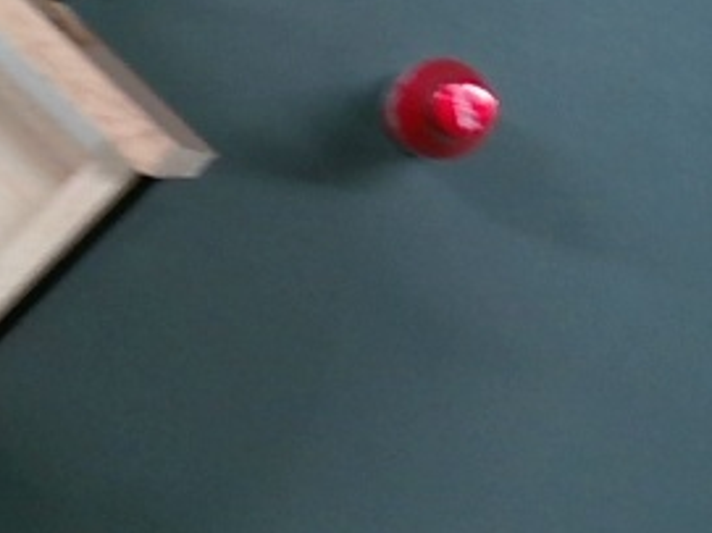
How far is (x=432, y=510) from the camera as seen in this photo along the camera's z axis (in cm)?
67.6

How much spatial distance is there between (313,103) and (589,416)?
0.27 m

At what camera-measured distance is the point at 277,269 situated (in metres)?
0.65

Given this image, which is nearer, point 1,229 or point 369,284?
point 1,229

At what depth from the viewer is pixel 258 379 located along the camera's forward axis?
2.157ft

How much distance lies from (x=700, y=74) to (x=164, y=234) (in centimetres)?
34.9

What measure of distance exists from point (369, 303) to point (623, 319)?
16.2 cm

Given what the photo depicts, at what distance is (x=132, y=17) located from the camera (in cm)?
61.9

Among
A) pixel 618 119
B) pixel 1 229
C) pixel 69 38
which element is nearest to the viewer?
pixel 69 38

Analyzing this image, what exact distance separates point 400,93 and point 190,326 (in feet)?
0.73

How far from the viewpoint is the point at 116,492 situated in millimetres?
664

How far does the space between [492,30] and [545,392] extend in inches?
9.18

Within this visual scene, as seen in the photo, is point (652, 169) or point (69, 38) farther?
point (652, 169)

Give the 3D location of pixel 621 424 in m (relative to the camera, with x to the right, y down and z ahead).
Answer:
(0.169, 0.102, 0.673)

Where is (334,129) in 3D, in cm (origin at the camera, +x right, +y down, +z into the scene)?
(-1.4, -8.6, 63.6)

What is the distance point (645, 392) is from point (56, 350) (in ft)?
1.25

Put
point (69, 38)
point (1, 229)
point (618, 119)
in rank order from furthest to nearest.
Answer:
point (618, 119) > point (1, 229) > point (69, 38)

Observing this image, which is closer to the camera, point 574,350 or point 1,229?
point 1,229

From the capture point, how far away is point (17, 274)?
0.36 meters

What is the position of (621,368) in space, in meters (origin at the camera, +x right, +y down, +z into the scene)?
(0.168, 0.065, 0.668)

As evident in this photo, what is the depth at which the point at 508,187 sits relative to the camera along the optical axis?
647mm

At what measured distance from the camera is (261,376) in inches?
25.88

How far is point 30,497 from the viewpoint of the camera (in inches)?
26.07
